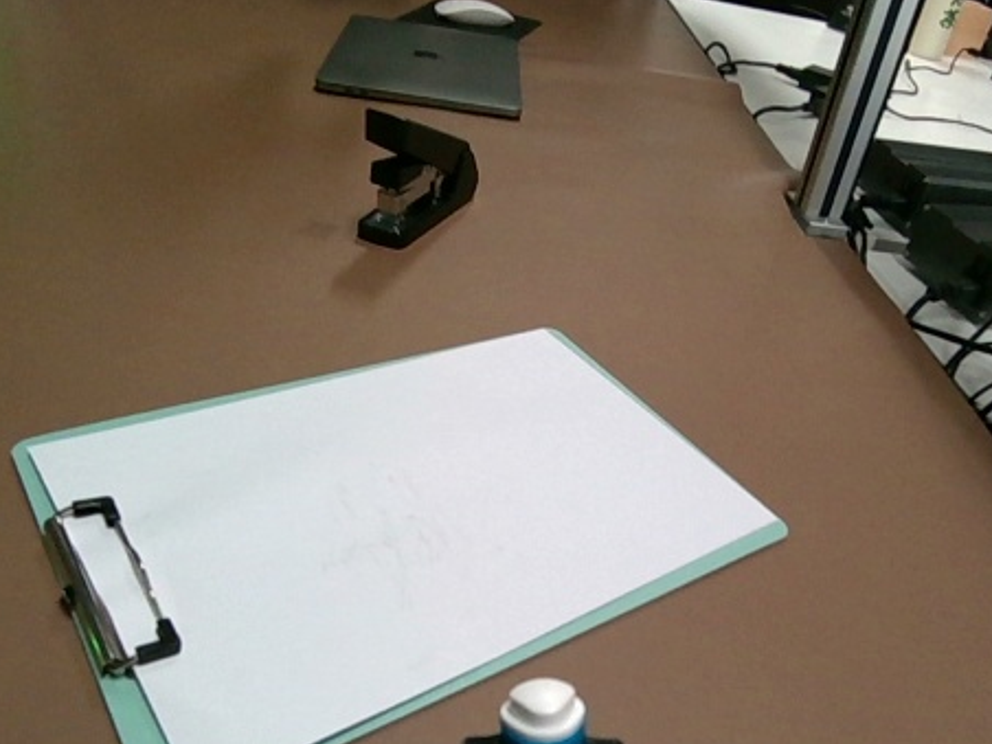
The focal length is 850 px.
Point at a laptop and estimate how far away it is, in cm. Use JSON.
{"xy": [389, 60], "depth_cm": 94.5}
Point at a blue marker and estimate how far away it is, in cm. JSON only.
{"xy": [545, 714], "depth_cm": 14.5}
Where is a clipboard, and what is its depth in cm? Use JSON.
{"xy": [477, 466], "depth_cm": 43.6}
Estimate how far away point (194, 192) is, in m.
0.629
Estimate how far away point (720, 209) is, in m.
0.791
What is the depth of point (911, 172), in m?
0.830
